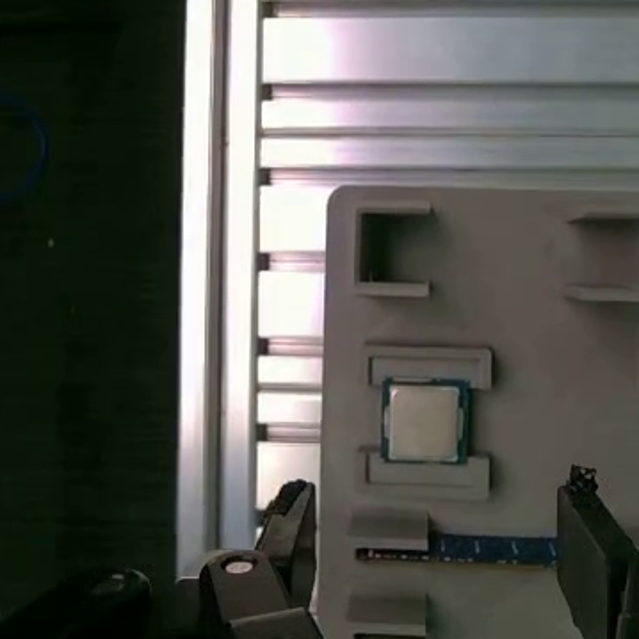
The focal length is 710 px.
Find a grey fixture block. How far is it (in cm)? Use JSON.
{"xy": [465, 479], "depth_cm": 30.8}
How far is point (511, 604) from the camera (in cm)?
31.5
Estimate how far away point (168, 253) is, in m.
1.212
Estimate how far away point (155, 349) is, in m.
1.207
